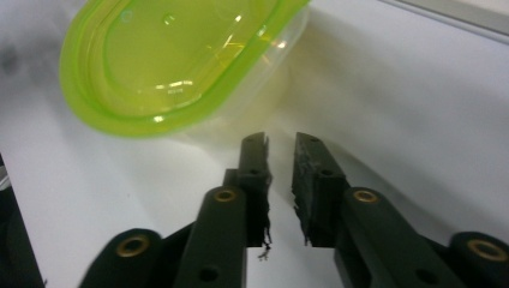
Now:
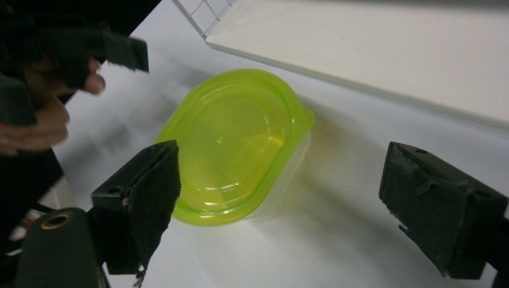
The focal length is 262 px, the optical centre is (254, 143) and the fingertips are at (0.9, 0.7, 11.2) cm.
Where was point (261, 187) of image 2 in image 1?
[218, 87]
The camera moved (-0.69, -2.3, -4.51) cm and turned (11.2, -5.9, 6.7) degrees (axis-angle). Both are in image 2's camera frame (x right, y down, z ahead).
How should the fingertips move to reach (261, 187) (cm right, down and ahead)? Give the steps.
In image 1: (218, 87)
Lens distortion: small
Corrected for the turn = (218, 87) rotated by (-11.2, 5.9, -6.7) degrees = (243, 142)
Disparity in y = 142 - 187 = -45 px
Pixels from centre = 142 - 143 = -1 px
Depth = (focal length * move down - pixels from centre * move ahead) / disparity = (262 * (-2.3) - (-1) * (-4.51)) / (-45) = (-602.6 - 4.51) / (-45) = -607.11 / (-45) = 13.5 cm
Right of the camera = (x - centre x) * depth / focal length = (261 - 254) * 13.5 / 262 = 0.4 cm
Down from the camera = (y - centre y) * depth / focal length = (187 - 143) * 13.5 / 262 = 2.3 cm
From the fingertips = (right, down, depth) - fingertips = (0.4, 2.3, 13.5) - (0.9, 0.7, 11.2) = (-0.5, 1.6, 2.3) cm
Between the fingers? no
